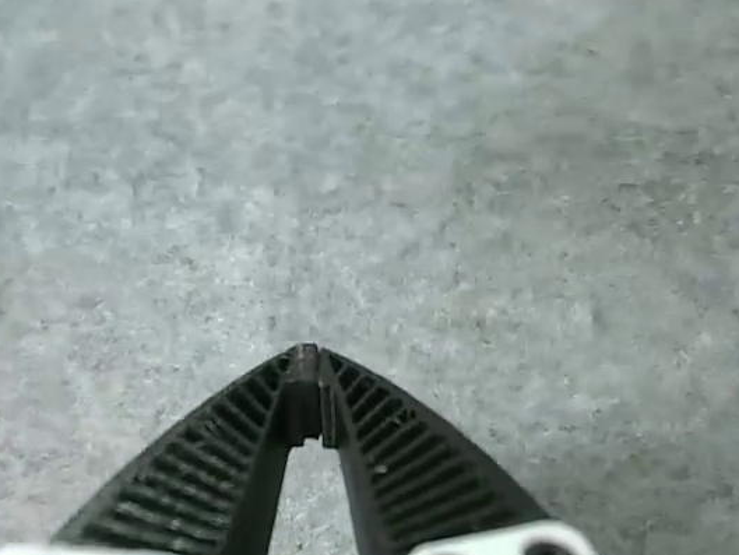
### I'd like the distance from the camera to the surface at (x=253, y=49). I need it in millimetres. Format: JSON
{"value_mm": 194}

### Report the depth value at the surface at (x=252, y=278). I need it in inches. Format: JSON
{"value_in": 8.3}

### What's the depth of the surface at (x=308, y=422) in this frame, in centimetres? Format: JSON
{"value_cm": 11.9}

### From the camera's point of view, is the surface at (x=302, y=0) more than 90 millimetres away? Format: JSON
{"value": true}

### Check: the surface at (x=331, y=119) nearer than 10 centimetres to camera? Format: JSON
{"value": false}

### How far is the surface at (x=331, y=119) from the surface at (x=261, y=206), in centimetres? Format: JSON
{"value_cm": 3.6}

